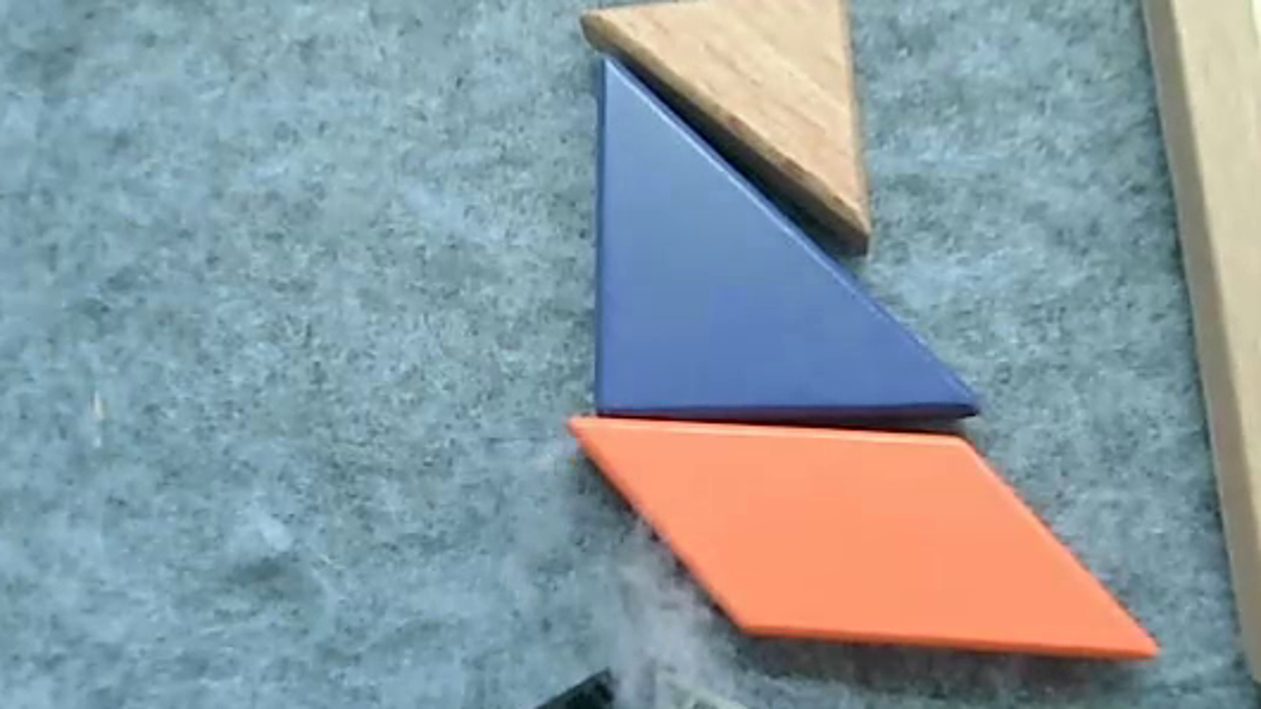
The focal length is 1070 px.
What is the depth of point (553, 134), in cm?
14.4
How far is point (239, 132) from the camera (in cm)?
14.6
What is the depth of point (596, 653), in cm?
13.5
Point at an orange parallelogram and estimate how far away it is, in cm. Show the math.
Location: (867, 536)
Opposite edges: (855, 640), (869, 431)
Apparent size = sqrt((869 - 855)**2 + (640 - 431)**2) = 209 px
Real size ~ 2.5 cm
Depth = focal length * real size / apparent size = 1070 * 2.5 / 209 = 12.8 cm
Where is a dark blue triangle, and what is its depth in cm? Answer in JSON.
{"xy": [722, 291], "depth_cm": 13.0}
